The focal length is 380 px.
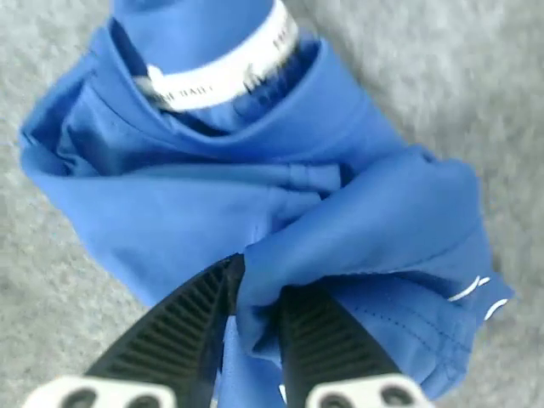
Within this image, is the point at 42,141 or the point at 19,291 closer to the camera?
the point at 42,141

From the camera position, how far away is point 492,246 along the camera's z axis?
165mm

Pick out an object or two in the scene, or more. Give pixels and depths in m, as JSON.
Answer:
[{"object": "white neck label", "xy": [217, 71], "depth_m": 0.116}]

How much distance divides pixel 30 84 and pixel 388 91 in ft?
0.418

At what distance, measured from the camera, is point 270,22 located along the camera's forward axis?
0.112m

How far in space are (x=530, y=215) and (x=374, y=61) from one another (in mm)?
93

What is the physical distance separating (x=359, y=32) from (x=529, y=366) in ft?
0.591

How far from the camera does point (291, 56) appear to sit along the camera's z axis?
0.392ft

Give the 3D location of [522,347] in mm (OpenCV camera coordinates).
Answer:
(117, 69, 186)

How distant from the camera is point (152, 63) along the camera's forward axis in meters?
0.119

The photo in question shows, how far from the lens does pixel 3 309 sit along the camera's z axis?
17.5 centimetres

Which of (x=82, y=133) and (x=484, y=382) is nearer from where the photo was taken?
(x=82, y=133)

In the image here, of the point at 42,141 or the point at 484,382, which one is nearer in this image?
the point at 42,141

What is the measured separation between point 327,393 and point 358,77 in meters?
0.104

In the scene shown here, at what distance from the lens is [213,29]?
4.41 inches

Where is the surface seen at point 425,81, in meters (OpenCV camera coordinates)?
(0.052, -0.044, 0.137)

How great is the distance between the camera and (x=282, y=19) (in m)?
0.113

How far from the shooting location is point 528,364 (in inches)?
7.48
